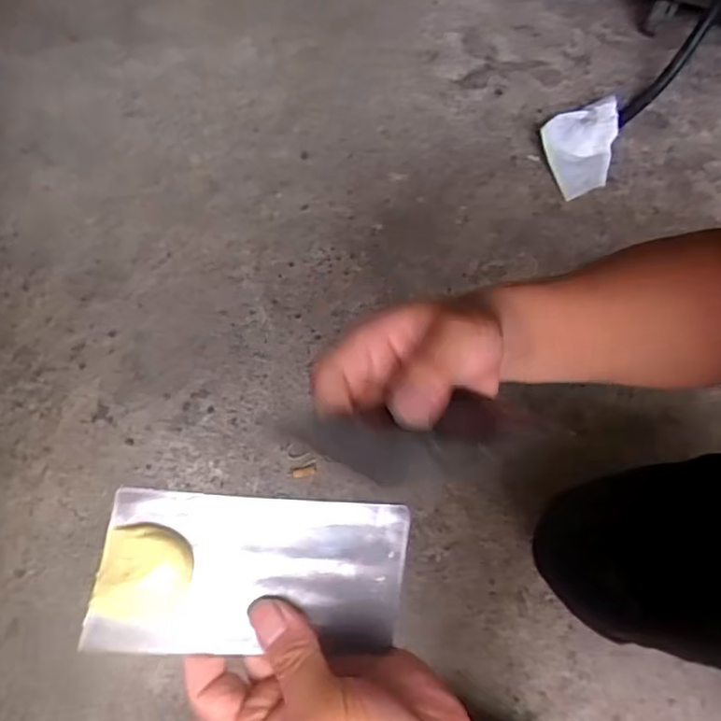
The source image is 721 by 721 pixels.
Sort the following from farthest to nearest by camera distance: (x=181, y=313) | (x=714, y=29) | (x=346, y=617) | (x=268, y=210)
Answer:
(x=714, y=29) > (x=268, y=210) > (x=181, y=313) > (x=346, y=617)

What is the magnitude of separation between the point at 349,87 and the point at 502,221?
1.471ft

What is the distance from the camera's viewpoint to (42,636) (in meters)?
0.772

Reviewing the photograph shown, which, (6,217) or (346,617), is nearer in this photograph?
(346,617)

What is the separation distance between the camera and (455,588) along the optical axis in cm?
78.3

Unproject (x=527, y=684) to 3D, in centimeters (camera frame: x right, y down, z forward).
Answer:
(19.5, 37.8, 73.7)

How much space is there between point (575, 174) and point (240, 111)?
635 mm

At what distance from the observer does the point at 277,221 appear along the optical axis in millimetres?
1079

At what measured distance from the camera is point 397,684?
0.278 meters

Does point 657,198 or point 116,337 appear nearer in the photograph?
point 116,337

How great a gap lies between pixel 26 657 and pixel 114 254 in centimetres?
61.6

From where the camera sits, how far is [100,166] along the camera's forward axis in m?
1.156

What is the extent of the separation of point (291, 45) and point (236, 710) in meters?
1.309

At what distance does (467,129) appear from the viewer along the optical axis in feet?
3.863

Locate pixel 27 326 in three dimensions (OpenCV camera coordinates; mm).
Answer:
(-524, -54, 991)

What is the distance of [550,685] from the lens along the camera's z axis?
0.736 meters

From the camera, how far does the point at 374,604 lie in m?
0.291

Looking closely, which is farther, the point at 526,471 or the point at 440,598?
the point at 526,471

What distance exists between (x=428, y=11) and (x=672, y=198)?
0.669m

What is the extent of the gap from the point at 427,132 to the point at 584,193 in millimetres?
315

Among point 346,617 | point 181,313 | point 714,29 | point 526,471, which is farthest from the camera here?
point 714,29

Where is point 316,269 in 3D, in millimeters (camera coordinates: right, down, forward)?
(-73, -150, 1039)

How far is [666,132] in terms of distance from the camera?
1.150m
